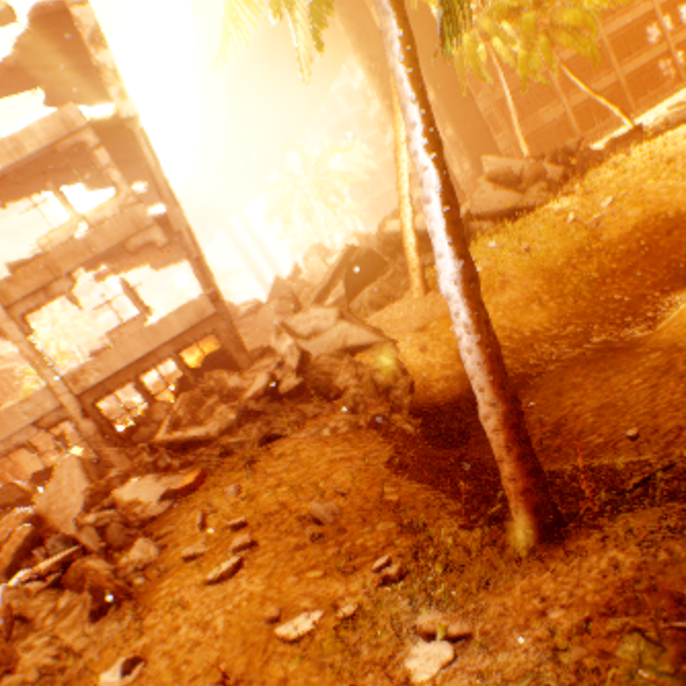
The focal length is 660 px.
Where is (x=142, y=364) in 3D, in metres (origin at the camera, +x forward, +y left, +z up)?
(21.34, 5.89, -0.86)

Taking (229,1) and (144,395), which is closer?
(229,1)

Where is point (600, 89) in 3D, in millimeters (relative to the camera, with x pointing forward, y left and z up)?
(49179, -19343, 18385)

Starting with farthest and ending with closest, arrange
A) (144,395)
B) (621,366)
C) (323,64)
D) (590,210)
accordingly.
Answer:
(323,64), (144,395), (590,210), (621,366)

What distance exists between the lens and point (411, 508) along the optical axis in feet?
30.4

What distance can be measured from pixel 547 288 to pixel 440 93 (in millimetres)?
21305

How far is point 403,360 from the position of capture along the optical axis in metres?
16.3

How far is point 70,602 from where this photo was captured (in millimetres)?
10729

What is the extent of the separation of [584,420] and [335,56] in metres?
52.4

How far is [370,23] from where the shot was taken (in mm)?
34814

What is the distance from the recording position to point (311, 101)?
226 ft

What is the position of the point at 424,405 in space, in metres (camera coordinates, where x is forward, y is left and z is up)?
(14.62, -1.90, -1.48)

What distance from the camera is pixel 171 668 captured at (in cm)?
717

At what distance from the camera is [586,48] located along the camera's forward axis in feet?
100

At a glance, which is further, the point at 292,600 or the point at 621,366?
the point at 621,366

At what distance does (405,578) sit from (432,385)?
8.63m

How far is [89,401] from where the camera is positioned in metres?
21.1

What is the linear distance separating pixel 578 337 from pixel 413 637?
12111mm

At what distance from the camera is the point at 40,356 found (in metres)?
20.7

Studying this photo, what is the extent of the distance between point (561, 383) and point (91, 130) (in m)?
15.2

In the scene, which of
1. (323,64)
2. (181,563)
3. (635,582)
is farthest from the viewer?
(323,64)

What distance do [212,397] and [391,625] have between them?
40.5 ft

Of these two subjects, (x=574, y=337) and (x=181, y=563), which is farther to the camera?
(x=574, y=337)
